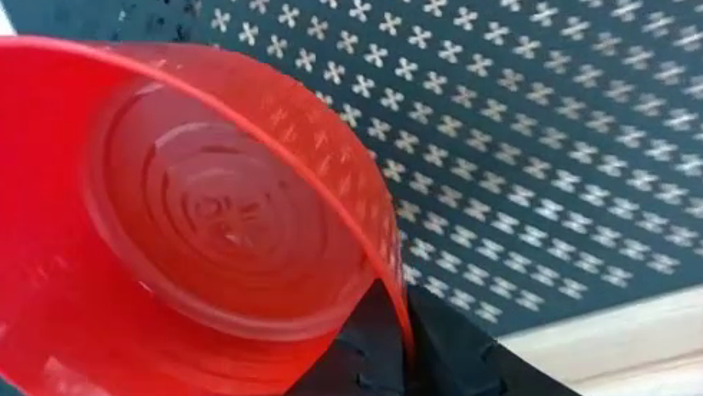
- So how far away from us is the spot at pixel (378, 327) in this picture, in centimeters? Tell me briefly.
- Looking through the camera, the spot at pixel (378, 327) is about 8 centimeters away.
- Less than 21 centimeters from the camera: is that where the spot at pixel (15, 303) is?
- Yep.
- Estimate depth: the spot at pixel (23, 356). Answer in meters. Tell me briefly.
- The spot at pixel (23, 356) is at a depth of 0.13 meters.
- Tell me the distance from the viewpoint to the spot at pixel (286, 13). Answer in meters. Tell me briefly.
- Measured from the camera, the spot at pixel (286, 13) is 0.16 meters away.
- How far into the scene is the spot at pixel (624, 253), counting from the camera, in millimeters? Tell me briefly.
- The spot at pixel (624, 253) is at a depth of 161 millimeters.
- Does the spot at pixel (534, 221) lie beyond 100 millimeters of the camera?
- Yep.
